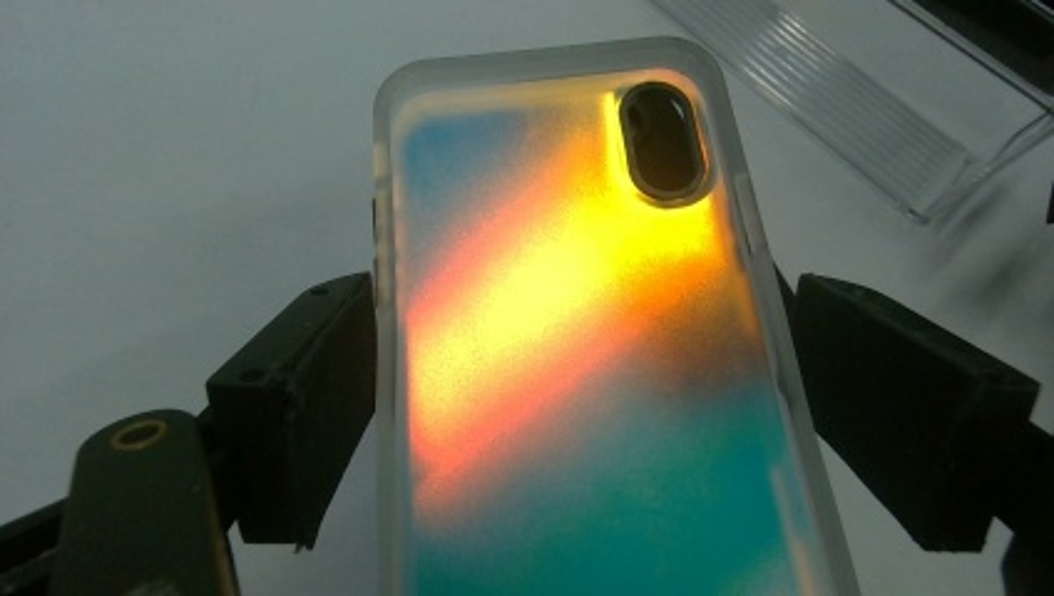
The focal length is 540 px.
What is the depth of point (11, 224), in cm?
16.9
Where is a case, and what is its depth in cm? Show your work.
Location: (585, 346)
Endpoints: (379, 322), (785, 316)
Size in the image = sqrt((785 - 379)^2 + (322 - 316)^2) = 406 px
Real size: about 6.5 cm
Distance = focal length * real size / size in the image = 540 * 6.5 / 406 = 8.6 cm
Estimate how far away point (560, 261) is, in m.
0.090
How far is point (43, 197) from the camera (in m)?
0.176
